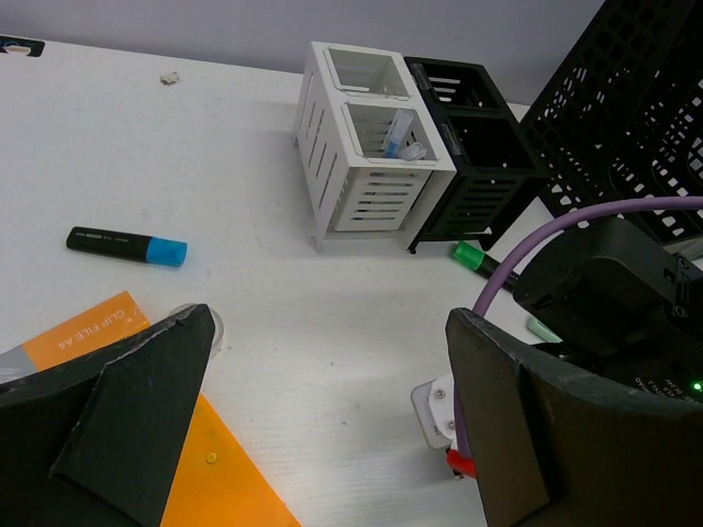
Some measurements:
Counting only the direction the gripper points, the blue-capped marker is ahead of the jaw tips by 187 millimeters.
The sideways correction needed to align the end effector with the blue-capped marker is 189 millimeters left.
